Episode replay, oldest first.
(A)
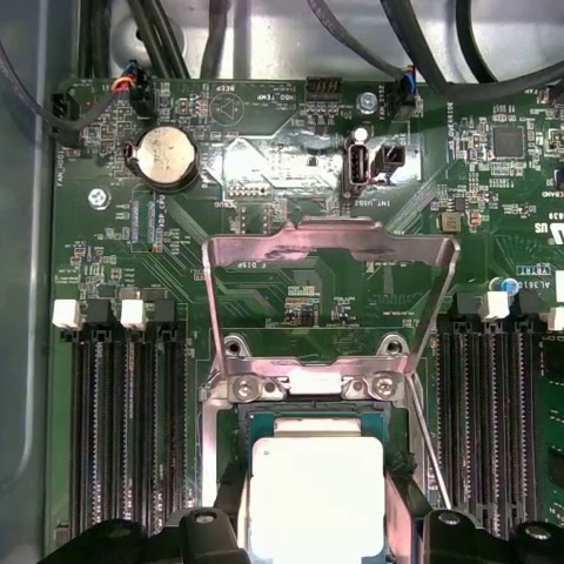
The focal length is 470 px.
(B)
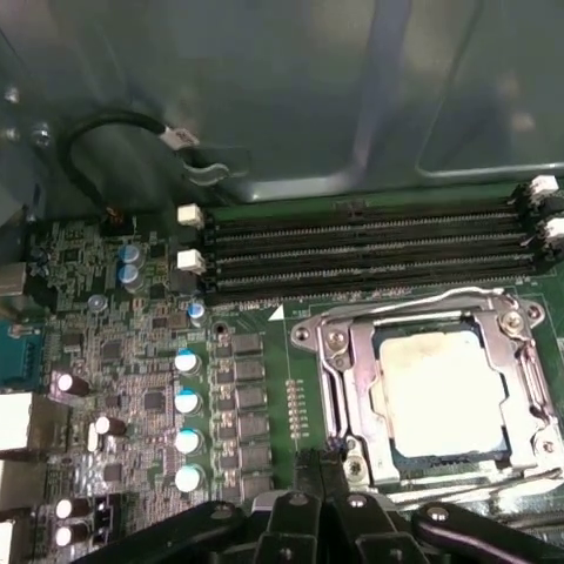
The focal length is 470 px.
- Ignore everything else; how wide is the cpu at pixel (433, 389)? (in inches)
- ~1.9 in
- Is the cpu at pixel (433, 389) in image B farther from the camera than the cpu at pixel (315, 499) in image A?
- yes
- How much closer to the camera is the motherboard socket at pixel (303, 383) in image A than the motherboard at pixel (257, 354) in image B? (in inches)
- 1.0 in
